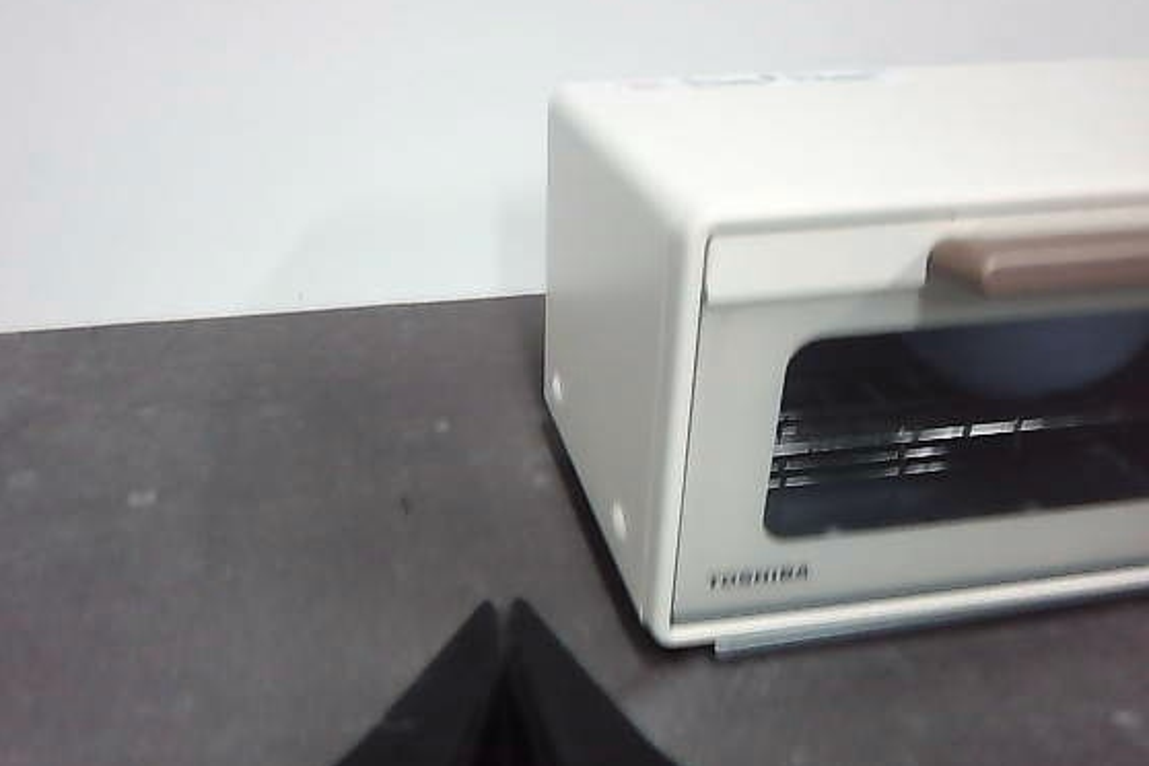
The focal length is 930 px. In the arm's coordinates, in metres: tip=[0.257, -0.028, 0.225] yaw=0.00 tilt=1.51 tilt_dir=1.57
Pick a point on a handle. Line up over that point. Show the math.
Handle: at (1104, 260)
Going straight down, the gripper lands: below the picture
Offset right in the picture ≈ 0.181 m
Offset up in the picture ≈ 0.178 m
Picture right, in the arm's axes = (cos(yaw), sin(yaw)) = (cos(0.00), sin(0.00)) = (1.000, 0.000)
Picture up, in the arm's axes = (-sin(yaw), cos(yaw)) = (0.000, 1.000)
Move = offset right · picture right + offset up · picture up = 0.181 · (1.000, 0.000) + 0.178 · (0.000, 1.000) = (0.181, 0.178) m
Goal = tip + move = (0.257, -0.028) + (0.181, 0.178) = (0.438, 0.150) m
Length of the move = √(0.181² + 0.178²) = 0.254 m
Already lined up (within 0.02 m)? 0.254 ≥ 0.02, so no
